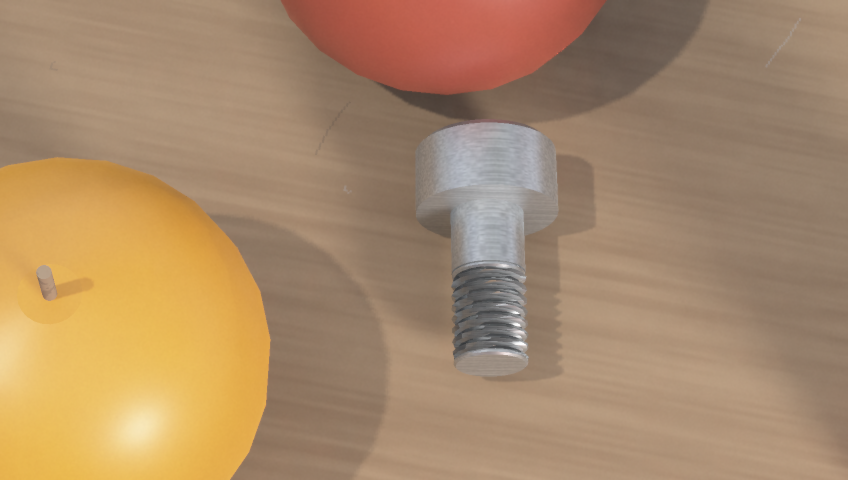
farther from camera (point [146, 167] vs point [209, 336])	point [146, 167]
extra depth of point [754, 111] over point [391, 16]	0.059 metres
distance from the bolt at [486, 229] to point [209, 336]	0.077 metres
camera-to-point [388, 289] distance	0.376 metres
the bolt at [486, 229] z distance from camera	0.359 metres
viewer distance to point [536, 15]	0.348 metres
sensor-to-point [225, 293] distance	0.311 metres
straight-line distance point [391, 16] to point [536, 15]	0.029 metres
